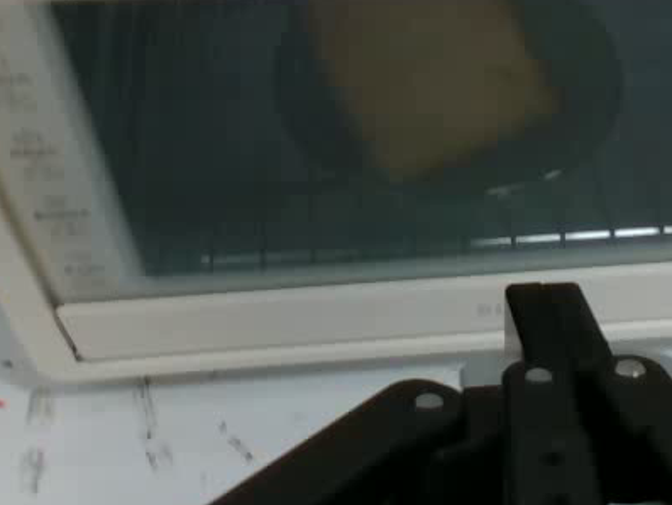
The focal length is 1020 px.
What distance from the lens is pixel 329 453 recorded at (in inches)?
5.14

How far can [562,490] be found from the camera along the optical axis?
11.3cm

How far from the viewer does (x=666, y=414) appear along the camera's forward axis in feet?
0.439

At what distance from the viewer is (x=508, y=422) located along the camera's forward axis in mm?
132

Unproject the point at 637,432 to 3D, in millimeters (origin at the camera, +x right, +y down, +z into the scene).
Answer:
(38, 23, 130)

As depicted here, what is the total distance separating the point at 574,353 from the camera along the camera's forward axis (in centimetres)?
15.5

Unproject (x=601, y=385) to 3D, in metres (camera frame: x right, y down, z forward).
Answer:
(0.038, 0.019, 0.144)

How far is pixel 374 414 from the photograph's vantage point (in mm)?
140

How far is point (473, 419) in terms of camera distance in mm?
145

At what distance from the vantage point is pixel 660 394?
141 mm

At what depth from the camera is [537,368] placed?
0.149 m
